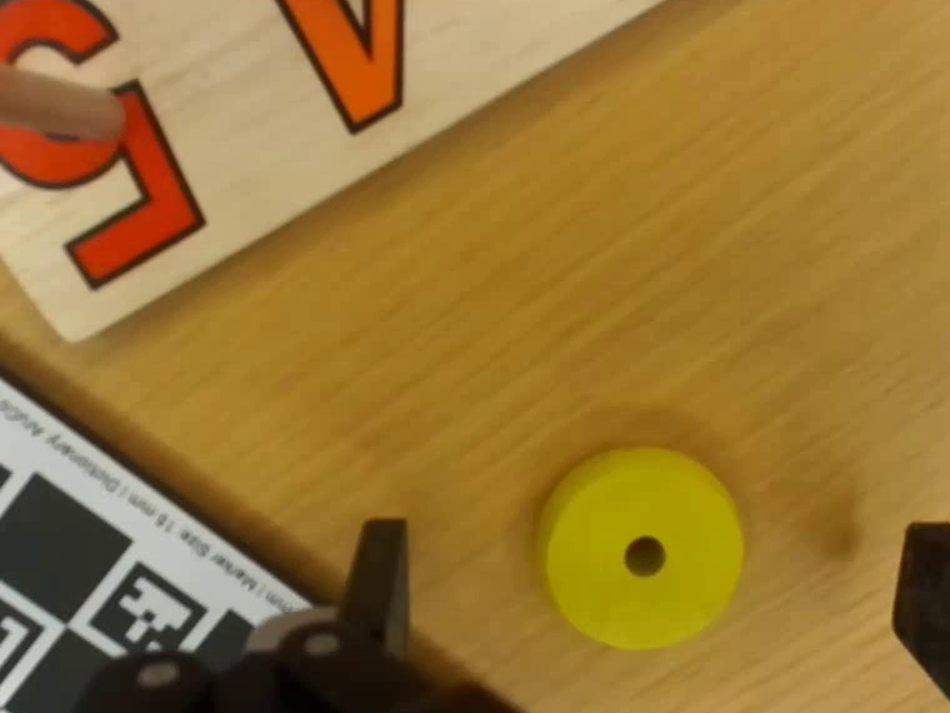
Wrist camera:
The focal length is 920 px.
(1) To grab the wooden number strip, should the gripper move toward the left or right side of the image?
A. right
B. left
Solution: B.
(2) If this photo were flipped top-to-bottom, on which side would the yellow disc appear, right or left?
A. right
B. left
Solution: A.
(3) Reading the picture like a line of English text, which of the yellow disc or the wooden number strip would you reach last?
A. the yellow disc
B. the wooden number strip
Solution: A.
